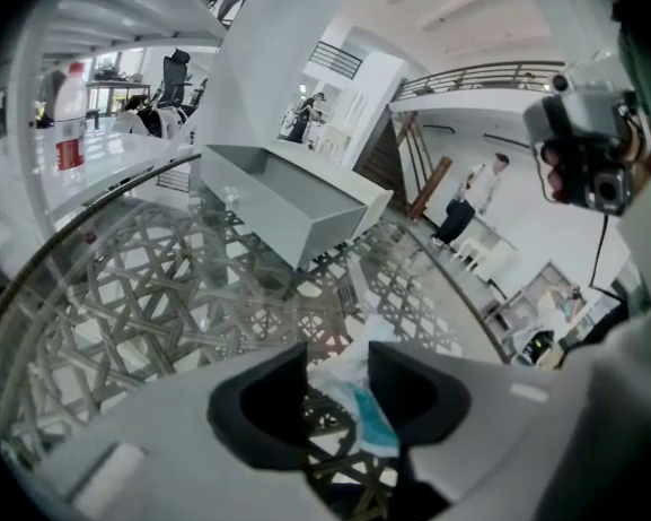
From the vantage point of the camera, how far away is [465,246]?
8.094 feet

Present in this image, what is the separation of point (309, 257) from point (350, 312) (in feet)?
0.24

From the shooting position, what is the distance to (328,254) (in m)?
0.24

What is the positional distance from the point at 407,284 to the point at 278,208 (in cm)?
23.7

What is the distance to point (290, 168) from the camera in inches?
11.17

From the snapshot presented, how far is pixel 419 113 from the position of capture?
3270mm

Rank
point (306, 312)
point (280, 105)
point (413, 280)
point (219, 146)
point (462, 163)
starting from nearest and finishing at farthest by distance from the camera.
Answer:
point (306, 312)
point (219, 146)
point (413, 280)
point (280, 105)
point (462, 163)

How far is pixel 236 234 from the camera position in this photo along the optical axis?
191mm

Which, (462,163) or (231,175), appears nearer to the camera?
(231,175)

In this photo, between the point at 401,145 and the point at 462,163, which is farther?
the point at 401,145

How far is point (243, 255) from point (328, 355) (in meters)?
0.13

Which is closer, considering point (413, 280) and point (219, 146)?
point (219, 146)

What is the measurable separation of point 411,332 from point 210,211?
0.988ft

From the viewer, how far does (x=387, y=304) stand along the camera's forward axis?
0.21 metres

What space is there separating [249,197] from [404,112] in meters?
5.75

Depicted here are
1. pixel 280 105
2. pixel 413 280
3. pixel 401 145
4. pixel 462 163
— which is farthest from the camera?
pixel 401 145

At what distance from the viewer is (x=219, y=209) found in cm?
21.0

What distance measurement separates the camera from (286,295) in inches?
6.24

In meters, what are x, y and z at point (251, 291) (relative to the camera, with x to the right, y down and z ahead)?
(-0.067, 0.027, 0.145)

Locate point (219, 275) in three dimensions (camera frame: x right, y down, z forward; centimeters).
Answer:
(-9.7, 1.3, 14.2)

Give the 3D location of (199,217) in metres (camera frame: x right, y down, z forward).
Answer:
(-0.158, -0.053, 0.183)

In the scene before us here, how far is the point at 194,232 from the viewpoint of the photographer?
164 mm

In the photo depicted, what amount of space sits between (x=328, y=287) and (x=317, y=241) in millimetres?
56
